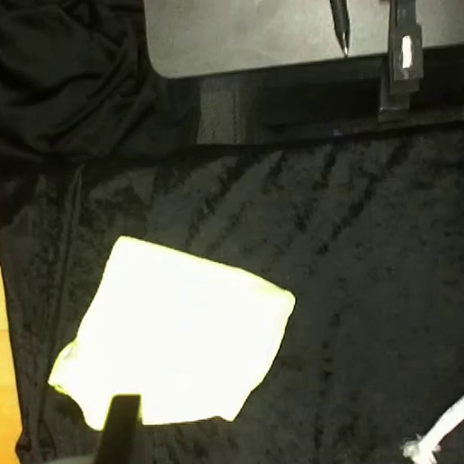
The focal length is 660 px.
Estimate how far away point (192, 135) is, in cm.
140.7
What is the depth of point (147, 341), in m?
0.595
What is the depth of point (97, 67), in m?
1.447
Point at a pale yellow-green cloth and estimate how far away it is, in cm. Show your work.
Position in the image: (176, 343)
Endpoints: (89, 309), (251, 390)
Span in pixels = √((251 − 89)² + (390 − 309)²) = 181 px
Real span ≈ 16.4 cm
Distance = focal length × real span ÷ span in pixels = 660 × 16.4 ÷ 181 = 59.8 cm
